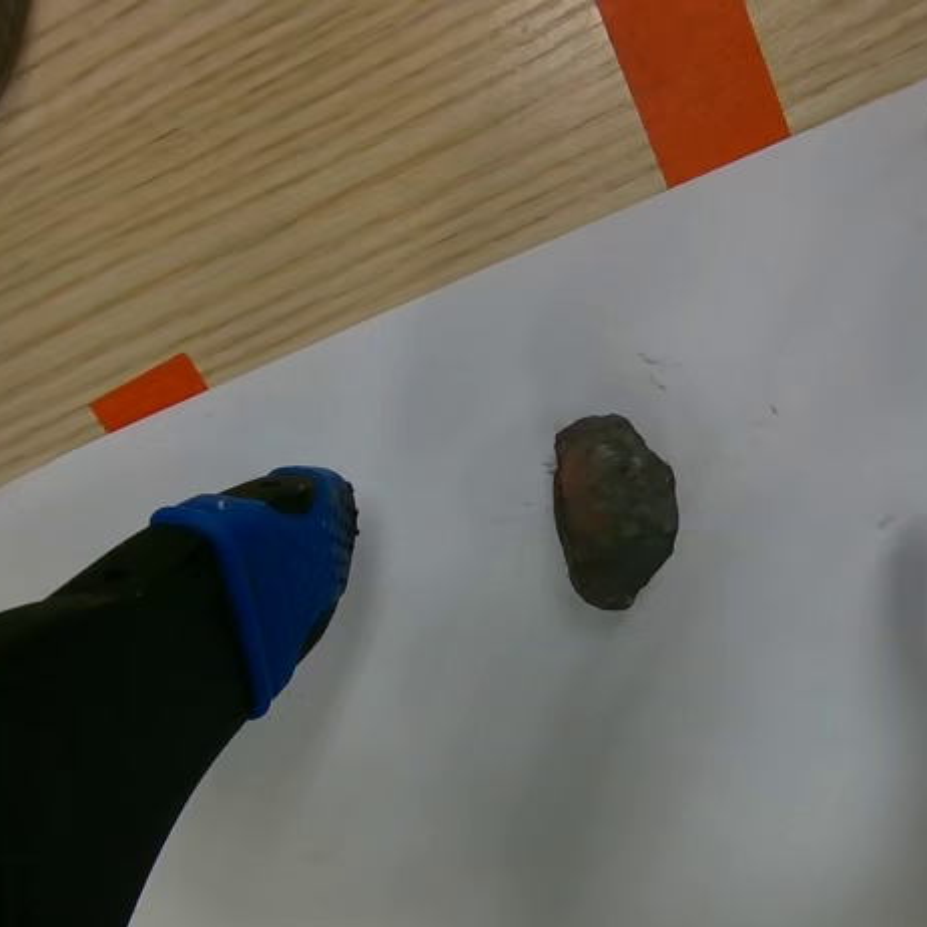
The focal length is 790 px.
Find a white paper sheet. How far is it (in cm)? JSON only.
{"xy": [899, 310], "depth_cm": 12.4}
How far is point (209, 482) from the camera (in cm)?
13.4
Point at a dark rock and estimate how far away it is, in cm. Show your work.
Position in the image: (614, 486)
Edge pixels: (615, 416), (615, 608)
Apparent span = 608 - 416 = 192 px
Physical span: about 3.0 cm
Depth = focal length * physical span / apparent span = 790 * 3.0 / 192 = 12.3 cm
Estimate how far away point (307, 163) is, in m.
0.123
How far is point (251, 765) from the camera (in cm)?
14.5
